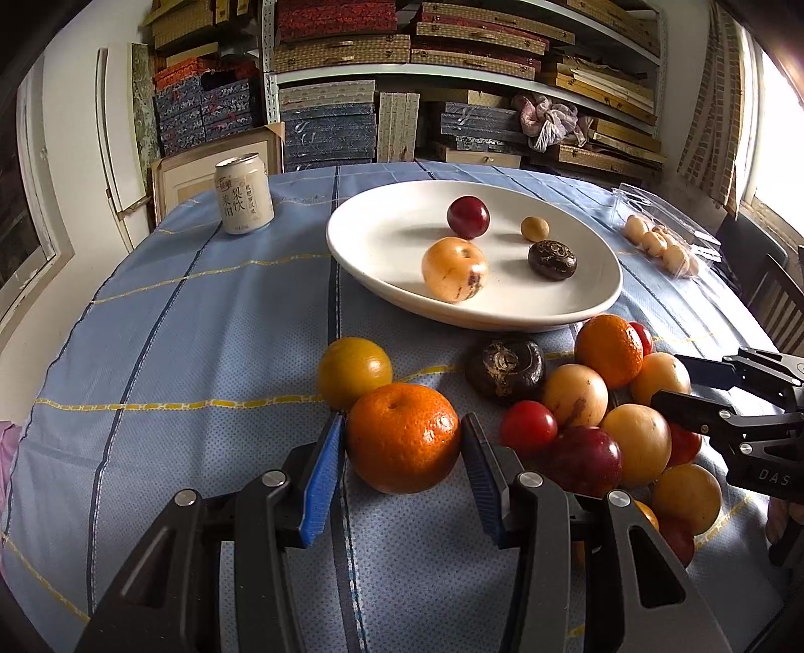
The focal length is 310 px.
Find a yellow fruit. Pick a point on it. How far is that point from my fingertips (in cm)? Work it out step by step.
Where the fingertips would meet: at (402, 422), depth ≈ 13.1 cm
Yellow fruit: at (355, 372), depth ≈ 13.5 cm
Forward = object depth − fingertip depth = 13.5 − 13.1 = 0.4 cm
Right of the fingertips ≈ -2.1 cm
Down from the fingertips ≈ -2.1 cm
Total distance = √(forward² + right² + down²) = √(0.4² + (-2.1)² + (-2.1)²) = 3.0 cm
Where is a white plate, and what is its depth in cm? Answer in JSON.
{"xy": [382, 261], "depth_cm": 24.8}
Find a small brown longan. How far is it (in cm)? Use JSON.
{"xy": [534, 229], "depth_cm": 27.5}
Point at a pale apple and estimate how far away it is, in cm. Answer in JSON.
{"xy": [455, 269], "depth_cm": 18.5}
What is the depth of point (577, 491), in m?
0.102
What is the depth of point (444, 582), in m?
0.097
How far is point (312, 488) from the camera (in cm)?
7.7
